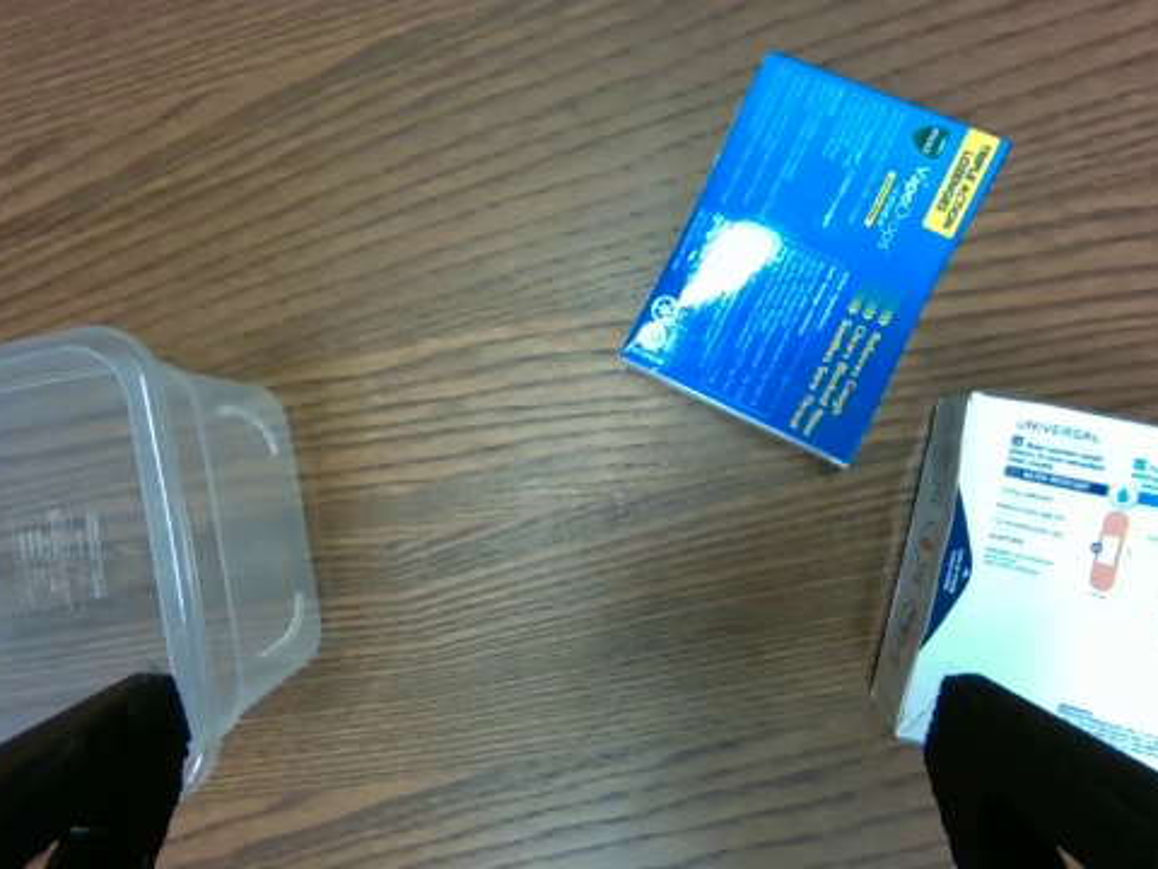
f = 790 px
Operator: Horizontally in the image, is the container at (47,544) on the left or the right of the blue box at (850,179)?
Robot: left
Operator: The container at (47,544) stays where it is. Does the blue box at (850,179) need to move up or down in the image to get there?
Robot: down
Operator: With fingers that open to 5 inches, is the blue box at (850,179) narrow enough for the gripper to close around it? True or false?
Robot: true
